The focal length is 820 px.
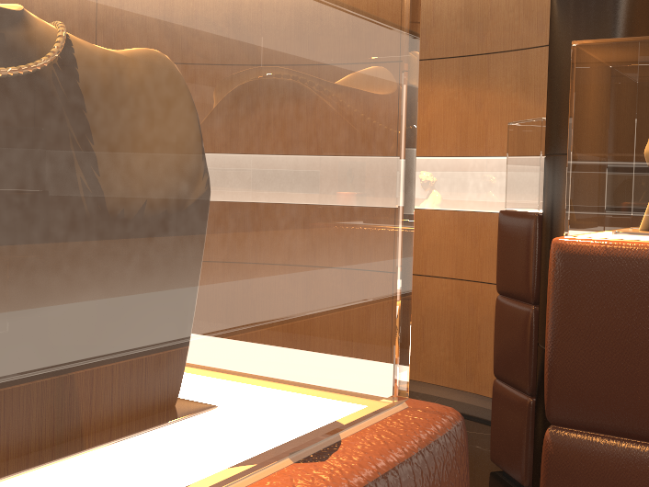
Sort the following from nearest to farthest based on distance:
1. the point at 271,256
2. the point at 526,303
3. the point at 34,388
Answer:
the point at 34,388 < the point at 271,256 < the point at 526,303

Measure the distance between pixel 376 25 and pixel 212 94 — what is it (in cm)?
13

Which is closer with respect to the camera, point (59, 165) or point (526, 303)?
point (59, 165)

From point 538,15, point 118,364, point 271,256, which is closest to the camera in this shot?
point 118,364

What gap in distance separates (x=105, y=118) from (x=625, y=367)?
75.6 inches

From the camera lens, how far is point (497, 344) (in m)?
4.63

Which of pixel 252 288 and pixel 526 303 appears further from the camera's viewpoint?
pixel 526 303

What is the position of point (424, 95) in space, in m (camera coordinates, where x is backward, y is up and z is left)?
(-6.22, 1.14, -0.77)

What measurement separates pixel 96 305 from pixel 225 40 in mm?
107

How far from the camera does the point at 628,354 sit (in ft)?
6.42

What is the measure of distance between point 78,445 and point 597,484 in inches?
78.5

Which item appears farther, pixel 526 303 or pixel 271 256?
pixel 526 303

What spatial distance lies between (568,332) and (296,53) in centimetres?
184

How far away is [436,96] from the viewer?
6.16 metres

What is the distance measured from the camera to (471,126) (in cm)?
595

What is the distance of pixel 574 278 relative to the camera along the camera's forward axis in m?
2.02

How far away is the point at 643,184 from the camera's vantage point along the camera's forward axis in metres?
1.96

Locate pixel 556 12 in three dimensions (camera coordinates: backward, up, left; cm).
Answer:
(-342, 99, -99)

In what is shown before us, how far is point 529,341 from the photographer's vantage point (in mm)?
4280

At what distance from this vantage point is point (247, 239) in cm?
31

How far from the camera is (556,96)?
341cm

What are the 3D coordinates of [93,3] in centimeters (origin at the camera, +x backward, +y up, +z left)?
(-24, 7, 7)

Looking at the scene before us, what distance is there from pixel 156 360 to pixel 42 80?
0.10 m
